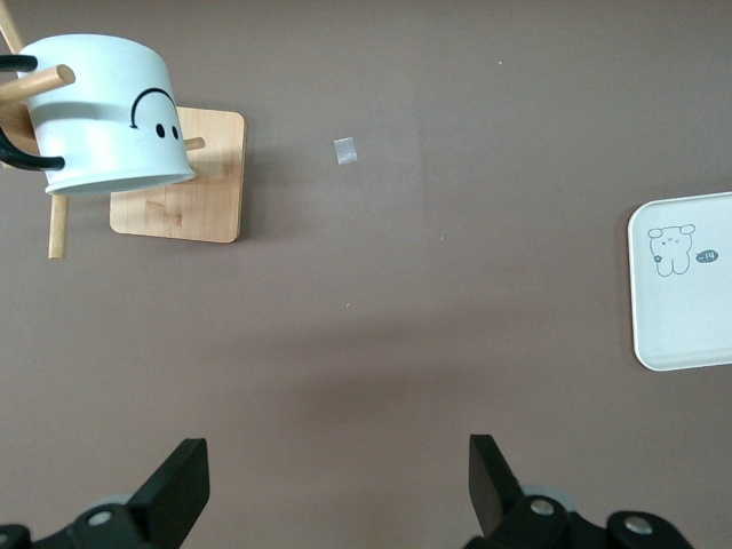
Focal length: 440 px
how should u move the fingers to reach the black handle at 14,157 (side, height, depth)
7.5 inches to the left, 4.8 inches up, 3.7 inches forward
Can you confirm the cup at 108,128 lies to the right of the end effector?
no
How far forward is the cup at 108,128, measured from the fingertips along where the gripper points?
4.7 inches
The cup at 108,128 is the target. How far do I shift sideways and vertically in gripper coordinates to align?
6.0 inches to the left, 5.7 inches up
